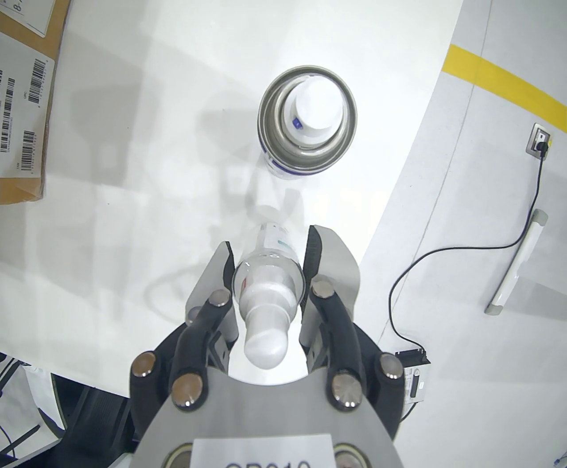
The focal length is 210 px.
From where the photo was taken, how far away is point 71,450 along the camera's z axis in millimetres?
508

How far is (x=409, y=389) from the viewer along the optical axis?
0.890 m

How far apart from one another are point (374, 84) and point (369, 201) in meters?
0.099

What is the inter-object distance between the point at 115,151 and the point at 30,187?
82 mm

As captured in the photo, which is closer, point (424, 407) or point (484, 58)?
point (484, 58)

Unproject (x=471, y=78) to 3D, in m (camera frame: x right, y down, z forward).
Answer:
(0.705, -0.549, 0.661)

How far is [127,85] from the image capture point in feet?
0.555

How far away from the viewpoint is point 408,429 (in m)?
1.012

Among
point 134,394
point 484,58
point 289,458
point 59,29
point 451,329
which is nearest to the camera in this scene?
point 289,458

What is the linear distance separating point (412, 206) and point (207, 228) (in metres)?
0.803

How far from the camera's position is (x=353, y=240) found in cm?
20.6

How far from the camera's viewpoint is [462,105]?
68.1 cm

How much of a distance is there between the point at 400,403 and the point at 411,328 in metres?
1.031

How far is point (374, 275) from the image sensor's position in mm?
812

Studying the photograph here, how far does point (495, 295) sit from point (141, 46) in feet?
4.356

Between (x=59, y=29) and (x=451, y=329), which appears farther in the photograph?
(x=451, y=329)

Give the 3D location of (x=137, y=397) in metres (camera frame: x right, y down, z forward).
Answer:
(-0.042, 0.051, 0.066)

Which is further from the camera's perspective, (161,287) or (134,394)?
(161,287)

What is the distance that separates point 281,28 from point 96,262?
27.0cm

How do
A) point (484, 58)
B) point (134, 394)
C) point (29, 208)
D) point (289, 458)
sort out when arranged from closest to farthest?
point (289, 458), point (134, 394), point (29, 208), point (484, 58)

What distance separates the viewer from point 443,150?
2.344 ft

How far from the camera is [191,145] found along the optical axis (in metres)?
0.182

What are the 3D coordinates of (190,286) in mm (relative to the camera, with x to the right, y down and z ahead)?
(-82, 53, 219)
